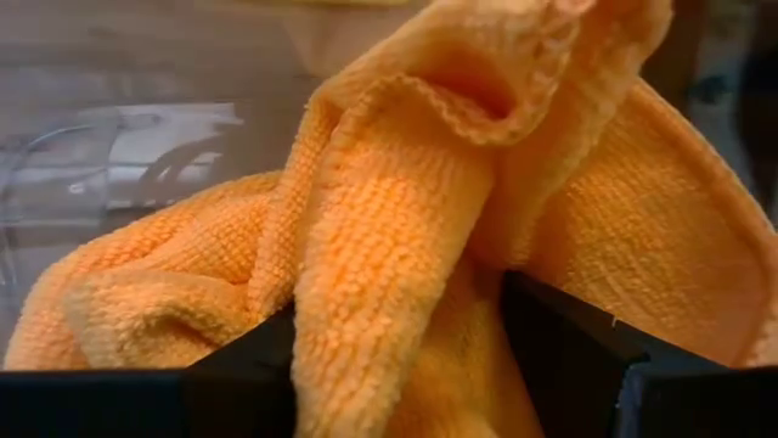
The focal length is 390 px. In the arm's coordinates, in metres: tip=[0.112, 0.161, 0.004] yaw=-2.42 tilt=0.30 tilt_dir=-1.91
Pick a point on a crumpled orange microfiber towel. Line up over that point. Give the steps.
Crumpled orange microfiber towel: pixel (401, 243)
Where the gripper would land: (434, 288)
Gap right in the picture ≈ -0.019 m
Gap up in the picture ≈ 0.024 m
Picture right, in the arm's axes = (cos(yaw), sin(yaw)) = (cos(-2.42), sin(-2.42)) = (-0.751, -0.661)
Picture up, in the arm's axes = (-sin(yaw), cos(yaw)) = (0.661, -0.751)
Move = gap right · picture right + gap up · picture up = -0.019 · (-0.751, -0.661) + 0.024 · (0.661, -0.751) = (0.030, -0.005) m
Goal = tip + move = (0.112, 0.161) + (0.030, -0.005) = (0.142, 0.156) m
Distance to move = √(0.030² + (-0.005)²) = 0.030 m
Already lined up (within 0.02 m)? 0.030 ≥ 0.02, so no
